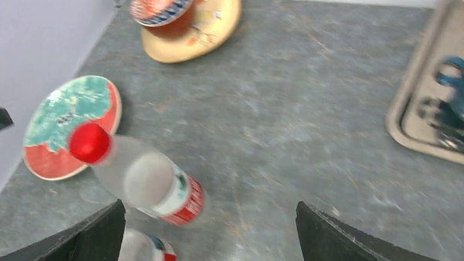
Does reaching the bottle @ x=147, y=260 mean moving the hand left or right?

Left.

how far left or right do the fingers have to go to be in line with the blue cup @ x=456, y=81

Right by 279 mm.

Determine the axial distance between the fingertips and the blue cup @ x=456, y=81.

213 mm.

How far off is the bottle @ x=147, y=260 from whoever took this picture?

335 mm.

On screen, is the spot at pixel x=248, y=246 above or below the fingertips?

Below.

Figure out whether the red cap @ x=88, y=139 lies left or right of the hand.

Left.

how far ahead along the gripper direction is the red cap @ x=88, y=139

89 mm.

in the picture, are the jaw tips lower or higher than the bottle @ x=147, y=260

Higher.

